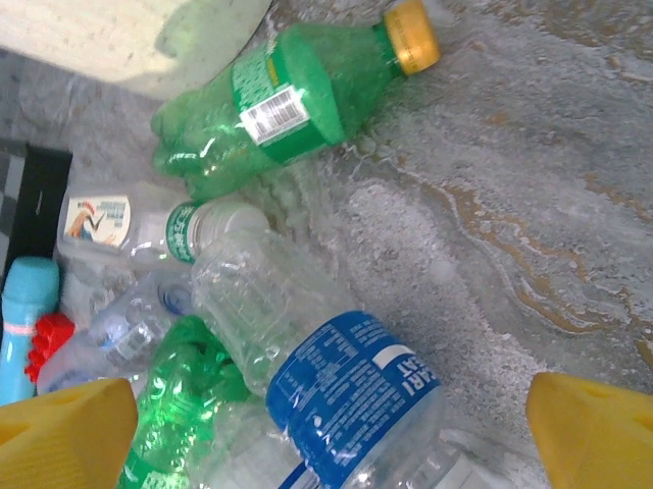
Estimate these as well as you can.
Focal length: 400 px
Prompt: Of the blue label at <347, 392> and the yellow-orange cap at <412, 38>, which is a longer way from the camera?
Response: The yellow-orange cap

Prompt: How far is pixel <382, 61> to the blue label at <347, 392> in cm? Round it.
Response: 15 cm

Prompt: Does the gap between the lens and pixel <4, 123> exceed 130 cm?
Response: No

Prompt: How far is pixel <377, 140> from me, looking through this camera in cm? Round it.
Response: 21 cm

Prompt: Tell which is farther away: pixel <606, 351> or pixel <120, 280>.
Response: Pixel <120, 280>

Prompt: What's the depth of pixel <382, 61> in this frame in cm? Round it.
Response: 18 cm

